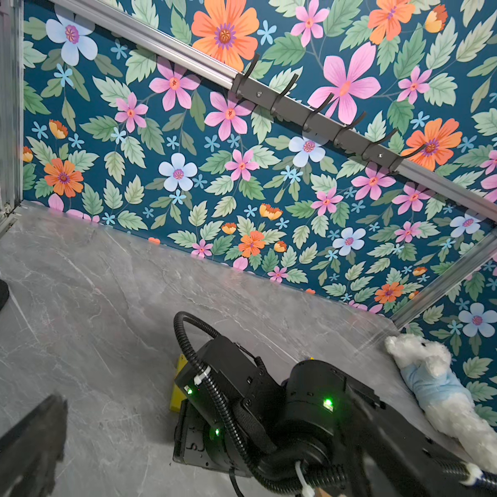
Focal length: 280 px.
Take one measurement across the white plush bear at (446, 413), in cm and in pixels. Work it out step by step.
Real size ≈ 10.0 cm
Endpoints: (432, 425), (470, 395)
Size in pixels = √((470 − 432)² + (425 − 395)²) = 48 px
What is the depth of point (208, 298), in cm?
65.7
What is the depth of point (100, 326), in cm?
49.6
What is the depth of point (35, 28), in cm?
48.2
